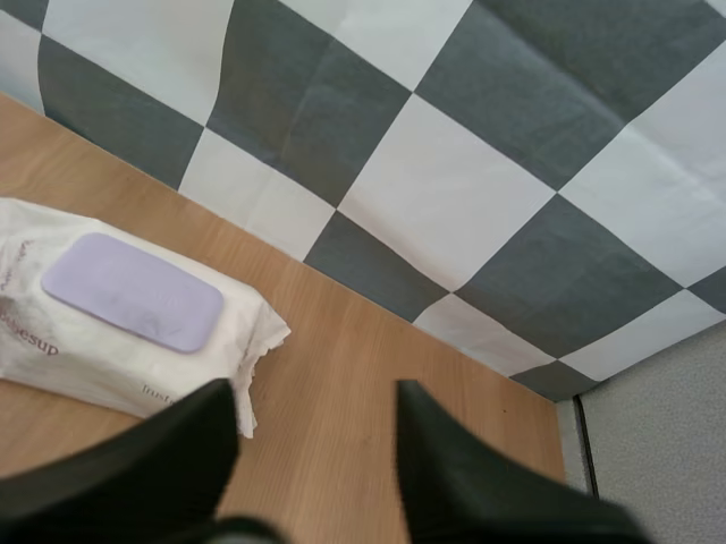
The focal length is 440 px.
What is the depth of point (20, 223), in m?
0.330
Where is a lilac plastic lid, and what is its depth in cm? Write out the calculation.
Position in the image: (107, 278)
Edge pixels: (60, 257), (213, 326)
Apparent span = sqrt((213 - 60)^2 + (326 - 257)^2) = 168 px
Real span ≈ 11.0 cm
Depth = focal length * real span / apparent span = 440 * 11.0 / 168 = 28.8 cm
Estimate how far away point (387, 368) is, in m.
0.484
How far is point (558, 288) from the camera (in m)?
0.448
